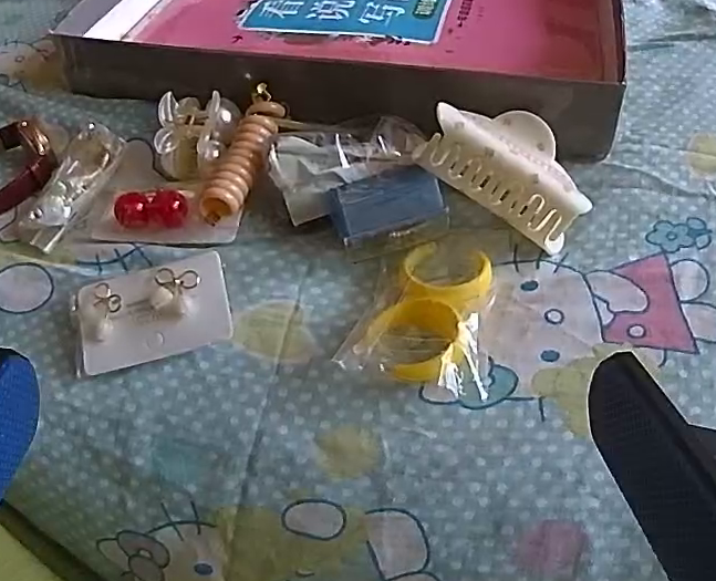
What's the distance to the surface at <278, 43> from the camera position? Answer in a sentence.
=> The camera sees the surface at <278, 43> at a depth of 0.369 m.
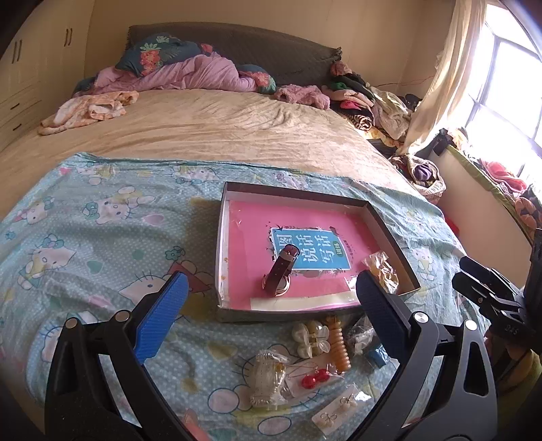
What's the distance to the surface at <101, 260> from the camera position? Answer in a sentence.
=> The camera sees the surface at <101, 260> at a depth of 0.210 m.
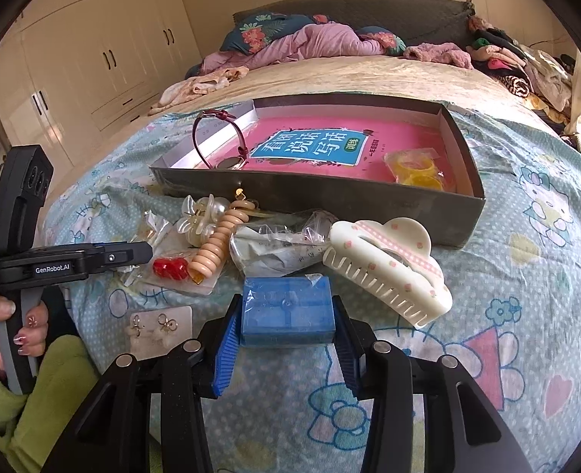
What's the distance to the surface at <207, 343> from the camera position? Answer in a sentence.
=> The camera sees the surface at <207, 343> at a depth of 0.077 m.
